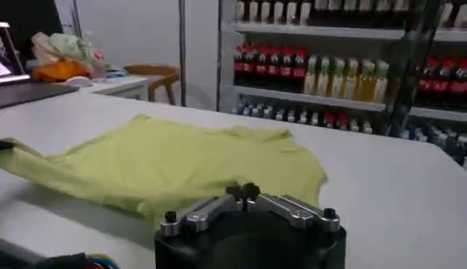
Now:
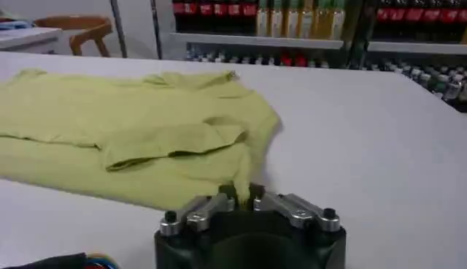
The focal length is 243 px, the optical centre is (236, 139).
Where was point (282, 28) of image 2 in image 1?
[328, 89]
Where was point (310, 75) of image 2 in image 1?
[354, 140]
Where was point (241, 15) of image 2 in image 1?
[292, 76]
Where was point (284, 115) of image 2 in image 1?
[331, 171]
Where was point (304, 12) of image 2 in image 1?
[349, 77]
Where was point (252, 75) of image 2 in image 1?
[304, 135]
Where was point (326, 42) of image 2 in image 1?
[369, 105]
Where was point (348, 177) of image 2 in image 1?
[380, 224]
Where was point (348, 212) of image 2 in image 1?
[378, 246]
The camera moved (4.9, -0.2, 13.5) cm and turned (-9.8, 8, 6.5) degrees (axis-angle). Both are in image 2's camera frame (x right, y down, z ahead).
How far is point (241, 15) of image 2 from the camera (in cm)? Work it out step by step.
In image 1: (292, 76)
Lens distortion: small
With the camera's turn undone = (292, 76) rotated by (9.8, -8, -6.5) degrees = (249, 27)
Disparity in y = 27 - 15 = 12 px
Pixels from centre = 27 - 139 = -112 px
Depth = (focal length * move down - pixels from centre * move ahead) / disparity = (243 * (-0.2) - (-112) * 13.5) / 12 = (-48.6 - (-1512)) / 12 = 1463.4 / 12 = 122.0 cm
